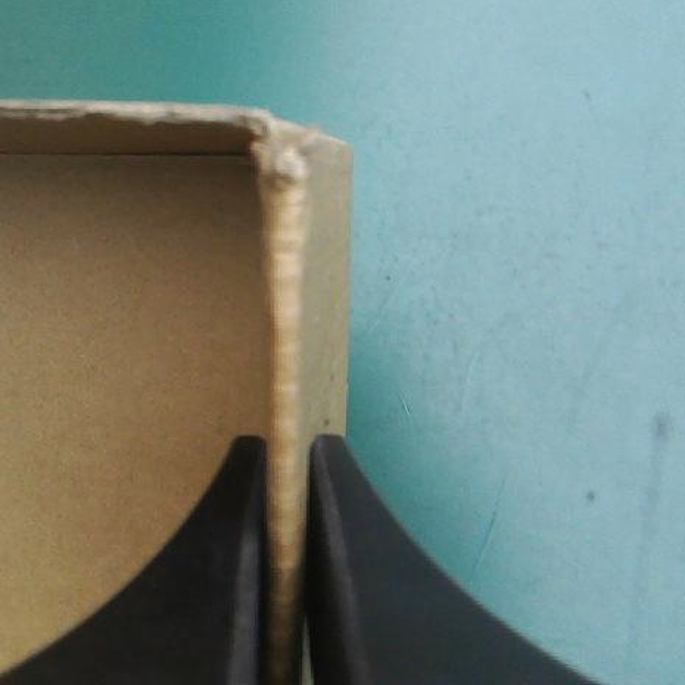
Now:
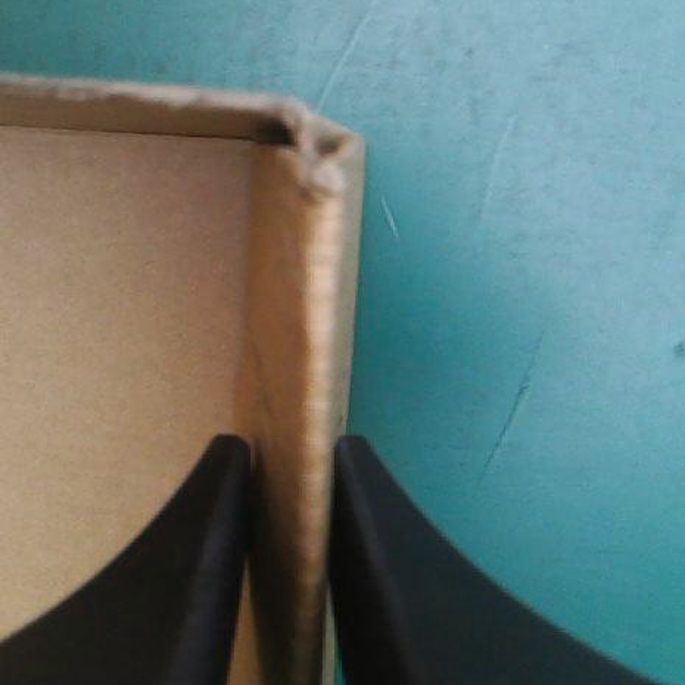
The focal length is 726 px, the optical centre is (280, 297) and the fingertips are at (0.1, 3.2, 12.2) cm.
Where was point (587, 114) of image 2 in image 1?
[520, 351]
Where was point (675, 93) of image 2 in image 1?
[572, 342]
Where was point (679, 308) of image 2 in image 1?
[587, 469]
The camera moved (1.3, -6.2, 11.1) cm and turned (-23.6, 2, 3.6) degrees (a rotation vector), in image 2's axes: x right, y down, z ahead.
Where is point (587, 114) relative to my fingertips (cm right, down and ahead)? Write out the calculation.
In image 1: (520, 351)
Lens distortion: small
Without the rotation = (520, 351) rotated by (23.6, -2, -3.6) degrees = (499, 28)
Parallax in x = 499 − 587 = -88 px
Pixels from centre = 499 − 280 = 219 px
Depth = (focal length × move right − pixels from centre × move ahead) / parallax = (726 × 1.3 − 219 × 11.1) / (-88) = (943.8 − 2430.9) / (-88) = -1487.1 / (-88) = 16.9 cm
Right of the camera = (x − centre x) × depth / focal length = (587 − 280) × 16.9 / 726 = 7.1 cm
Down from the camera = (y − centre y) × depth / focal length = (114 − 297) × 16.9 / 726 = -4.3 cm
Offset = (right, down, depth) − fingertips = (7.1, -4.3, 16.9) − (0.1, 3.2, 12.2) = (7.0, -7.5, 4.7) cm
Between the fingers? no
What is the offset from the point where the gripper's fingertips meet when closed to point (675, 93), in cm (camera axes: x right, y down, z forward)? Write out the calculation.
In image 1: (572, 342)
Lens distortion: small
Without the rotation = (572, 342) rotated by (23.6, -2, -3.6) degrees = (554, 14)
Parallax in x = 554 − 675 = -121 px
Pixels from centre = 554 − 280 = 274 px
Depth = (focal length × move right − pixels from centre × move ahead) / parallax = (726 × 1.3 − 274 × 11.1) / (-121) = (943.8 − 3041.4) / (-121) = -2097.6 / (-121) = 17.3 cm
Right of the camera ≈ 9.2 cm
Down from the camera ≈ -4.8 cm
Offset = (right, down, depth) − fingertips = (9.2, -4.8, 17.3) − (0.1, 3.2, 12.2) = (9.1, -8.0, 5.1) cm
Between the fingers? no
